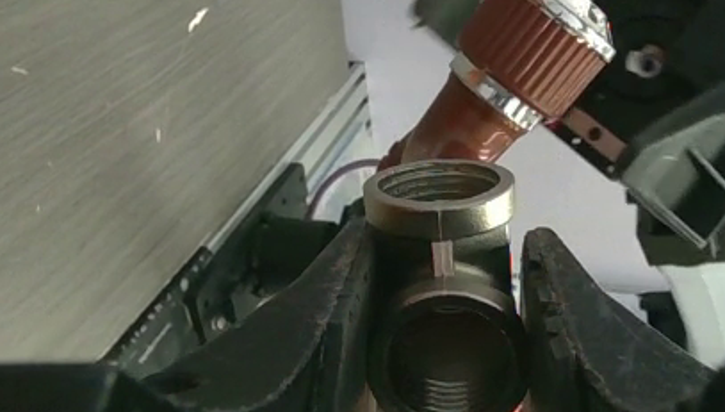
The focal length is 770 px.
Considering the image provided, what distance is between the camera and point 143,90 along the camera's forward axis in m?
0.49

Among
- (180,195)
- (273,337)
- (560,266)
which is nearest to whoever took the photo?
(273,337)

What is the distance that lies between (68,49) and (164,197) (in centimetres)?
12.9

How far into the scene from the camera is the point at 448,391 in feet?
0.39

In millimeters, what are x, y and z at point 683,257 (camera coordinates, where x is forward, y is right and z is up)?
(429, 186, -30)

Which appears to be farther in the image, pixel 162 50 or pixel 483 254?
pixel 162 50

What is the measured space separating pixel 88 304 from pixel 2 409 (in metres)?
0.45

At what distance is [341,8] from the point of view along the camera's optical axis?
2.719 ft

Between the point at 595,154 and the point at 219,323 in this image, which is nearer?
the point at 595,154

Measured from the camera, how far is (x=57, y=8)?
1.352ft

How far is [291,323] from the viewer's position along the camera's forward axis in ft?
0.31

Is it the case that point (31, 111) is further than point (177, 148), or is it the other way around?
point (177, 148)

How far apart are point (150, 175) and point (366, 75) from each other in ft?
1.34

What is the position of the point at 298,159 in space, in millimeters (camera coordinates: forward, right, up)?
(723, -57, 44)

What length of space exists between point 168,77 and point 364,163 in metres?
0.40

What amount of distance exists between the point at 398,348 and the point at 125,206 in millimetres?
394

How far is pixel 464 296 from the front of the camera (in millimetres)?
113

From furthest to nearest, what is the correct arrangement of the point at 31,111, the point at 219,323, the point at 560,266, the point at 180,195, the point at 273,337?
the point at 219,323
the point at 180,195
the point at 31,111
the point at 560,266
the point at 273,337

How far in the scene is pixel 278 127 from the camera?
0.68 meters

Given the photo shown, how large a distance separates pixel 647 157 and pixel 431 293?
13.4 cm

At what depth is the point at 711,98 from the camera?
0.24 m

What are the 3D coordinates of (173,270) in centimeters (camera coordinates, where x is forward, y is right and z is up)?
(54.0, -12.5, -4.2)

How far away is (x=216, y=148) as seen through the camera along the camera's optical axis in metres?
0.58
